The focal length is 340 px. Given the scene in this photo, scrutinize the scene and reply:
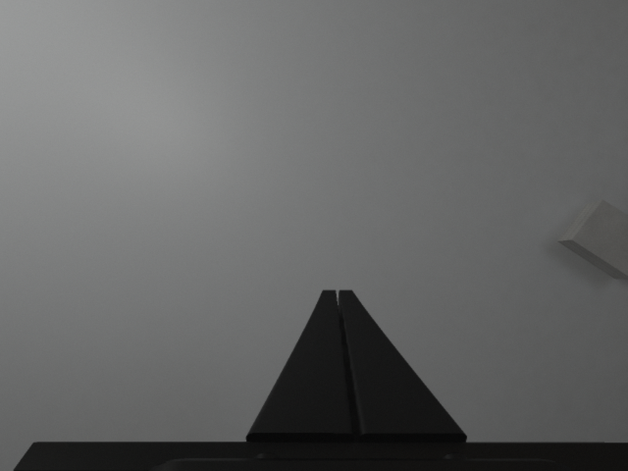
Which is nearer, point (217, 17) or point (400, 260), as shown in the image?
point (400, 260)

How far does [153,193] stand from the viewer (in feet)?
0.86

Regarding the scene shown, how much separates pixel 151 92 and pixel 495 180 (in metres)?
0.26

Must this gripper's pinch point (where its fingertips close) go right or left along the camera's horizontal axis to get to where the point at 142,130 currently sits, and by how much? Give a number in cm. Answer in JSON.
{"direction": "left", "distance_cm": 14.2}

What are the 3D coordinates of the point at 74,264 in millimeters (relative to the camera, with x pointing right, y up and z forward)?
(-188, -23, 268)

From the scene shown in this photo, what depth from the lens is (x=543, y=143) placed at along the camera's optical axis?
22.0 cm

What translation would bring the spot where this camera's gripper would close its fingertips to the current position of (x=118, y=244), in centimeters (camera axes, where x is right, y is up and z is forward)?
(-15.8, 1.8, 14.4)

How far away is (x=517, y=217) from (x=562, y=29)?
127mm

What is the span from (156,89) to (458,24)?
227 millimetres

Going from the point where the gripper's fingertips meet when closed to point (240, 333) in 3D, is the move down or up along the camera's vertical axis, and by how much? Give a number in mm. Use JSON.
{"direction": "down", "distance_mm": 44}

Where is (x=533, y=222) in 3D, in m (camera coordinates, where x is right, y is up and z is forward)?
(0.139, 0.008, 0.217)

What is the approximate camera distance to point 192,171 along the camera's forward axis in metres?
0.26

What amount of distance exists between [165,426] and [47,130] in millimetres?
254

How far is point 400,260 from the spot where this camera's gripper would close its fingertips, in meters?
0.12

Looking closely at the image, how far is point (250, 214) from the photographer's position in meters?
0.25

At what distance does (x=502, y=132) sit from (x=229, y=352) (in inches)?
9.39

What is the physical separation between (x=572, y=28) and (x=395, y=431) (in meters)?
0.28

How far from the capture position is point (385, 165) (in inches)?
9.25

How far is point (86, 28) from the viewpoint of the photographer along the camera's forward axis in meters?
0.28

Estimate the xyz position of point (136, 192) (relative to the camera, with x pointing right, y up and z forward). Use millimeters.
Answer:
(-137, 33, 264)

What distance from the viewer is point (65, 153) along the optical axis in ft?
0.91

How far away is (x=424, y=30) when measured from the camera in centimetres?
23.8

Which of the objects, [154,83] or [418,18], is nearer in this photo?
[418,18]

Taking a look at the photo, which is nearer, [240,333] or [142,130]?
[240,333]

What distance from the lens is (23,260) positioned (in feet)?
0.91
